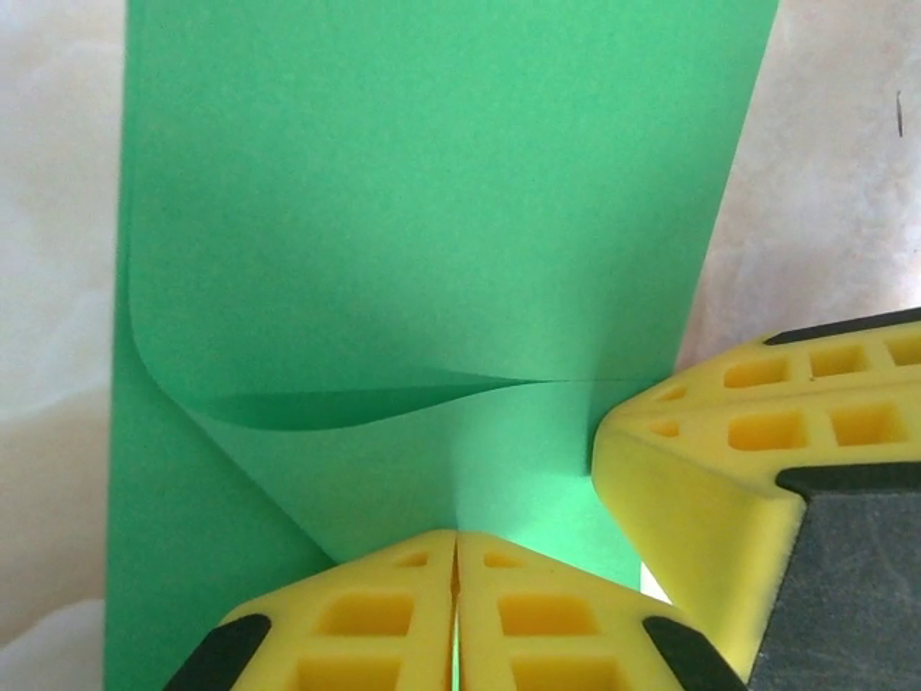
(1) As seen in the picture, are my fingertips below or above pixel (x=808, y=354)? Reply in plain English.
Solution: The fingertips appear below pixel (x=808, y=354) in the picture.
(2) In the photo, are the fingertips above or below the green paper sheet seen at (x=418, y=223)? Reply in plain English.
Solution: In the photo, the fingertips are below the green paper sheet seen at (x=418, y=223).
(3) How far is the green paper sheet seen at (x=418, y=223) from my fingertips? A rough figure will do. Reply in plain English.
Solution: The gap between the jaw tips and the green paper sheet seen at (x=418, y=223) is about 2in.
